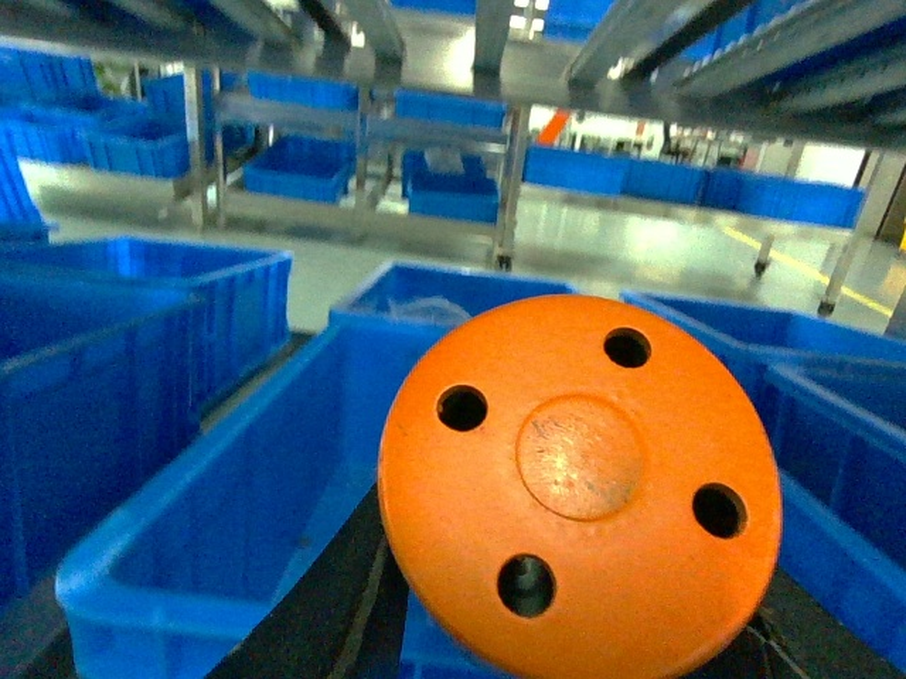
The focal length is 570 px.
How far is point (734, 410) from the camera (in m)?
0.066
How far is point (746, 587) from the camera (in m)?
0.063
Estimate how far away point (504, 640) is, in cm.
6.1
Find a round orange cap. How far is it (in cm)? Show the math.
Location: (581, 483)
Edge pixels: (380, 487), (777, 487)
Apparent span = 777 − 380 = 397 px
True span ≈ 4.6 cm
Depth = focal length × true span / apparent span = 570 × 4.6 / 397 = 6.6 cm
